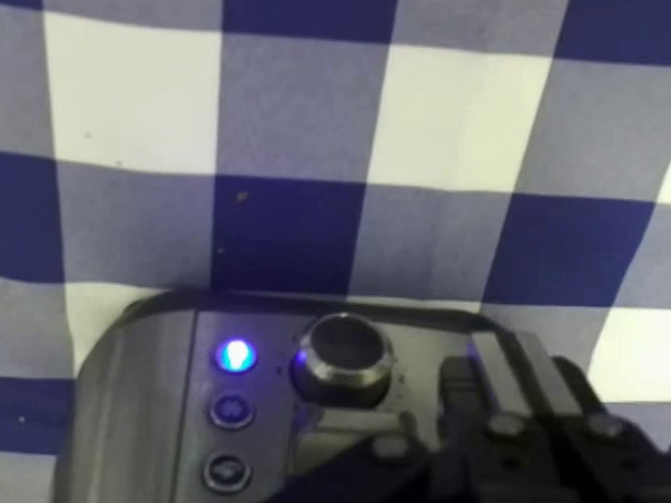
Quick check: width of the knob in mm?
25

